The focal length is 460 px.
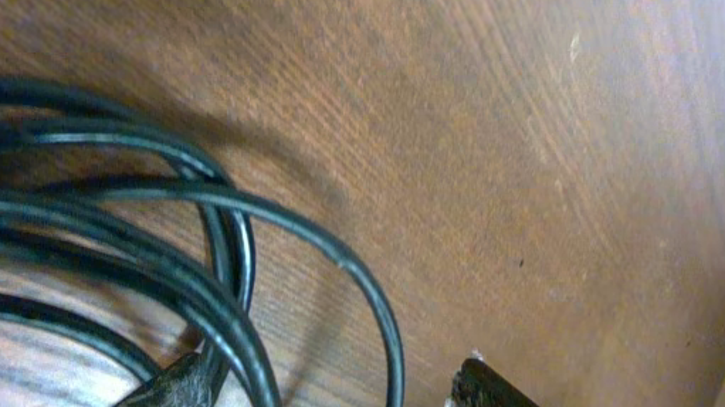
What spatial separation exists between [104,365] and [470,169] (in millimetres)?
150

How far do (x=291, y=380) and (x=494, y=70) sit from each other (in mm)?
146

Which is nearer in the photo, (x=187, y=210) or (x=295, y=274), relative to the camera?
(x=187, y=210)

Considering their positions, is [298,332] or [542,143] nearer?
[298,332]

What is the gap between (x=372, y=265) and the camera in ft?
0.558

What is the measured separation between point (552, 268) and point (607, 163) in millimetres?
76

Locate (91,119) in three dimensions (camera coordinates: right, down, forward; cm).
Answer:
(-5.9, -1.8, 9.7)

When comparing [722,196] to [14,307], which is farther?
[722,196]

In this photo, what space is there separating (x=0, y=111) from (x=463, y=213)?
0.529 ft

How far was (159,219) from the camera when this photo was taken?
11.7 centimetres

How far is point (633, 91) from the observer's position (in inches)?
11.27

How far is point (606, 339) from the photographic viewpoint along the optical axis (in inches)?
13.32

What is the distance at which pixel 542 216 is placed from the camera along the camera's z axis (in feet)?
0.800

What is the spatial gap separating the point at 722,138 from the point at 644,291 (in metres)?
0.168

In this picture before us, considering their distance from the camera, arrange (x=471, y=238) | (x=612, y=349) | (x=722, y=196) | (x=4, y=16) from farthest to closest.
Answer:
(x=722, y=196), (x=612, y=349), (x=471, y=238), (x=4, y=16)

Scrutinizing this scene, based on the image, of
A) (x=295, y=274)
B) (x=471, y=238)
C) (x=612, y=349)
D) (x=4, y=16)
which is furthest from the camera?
(x=612, y=349)

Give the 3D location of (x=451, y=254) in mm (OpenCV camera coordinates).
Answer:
(38, 22, 200)

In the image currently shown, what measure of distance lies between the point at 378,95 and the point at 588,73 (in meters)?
0.146

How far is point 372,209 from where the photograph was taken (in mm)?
165

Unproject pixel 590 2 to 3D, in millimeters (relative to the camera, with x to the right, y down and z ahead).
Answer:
(113, -100, 235)

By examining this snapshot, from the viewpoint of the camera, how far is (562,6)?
0.219m

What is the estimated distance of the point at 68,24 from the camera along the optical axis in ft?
0.320

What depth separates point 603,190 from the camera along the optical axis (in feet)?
0.938
